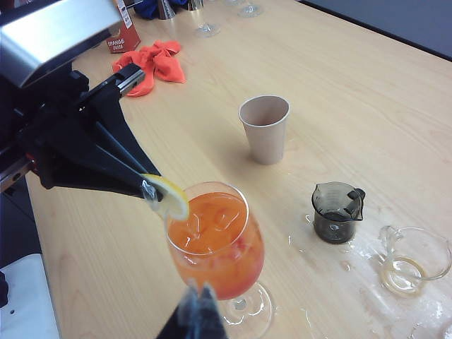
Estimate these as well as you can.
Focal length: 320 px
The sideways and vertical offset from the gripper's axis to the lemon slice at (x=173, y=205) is 3.4cm left and 6.2cm down.
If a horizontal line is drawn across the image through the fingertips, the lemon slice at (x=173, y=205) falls above it.
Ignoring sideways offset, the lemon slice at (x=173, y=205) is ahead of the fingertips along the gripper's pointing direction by 12.0cm.
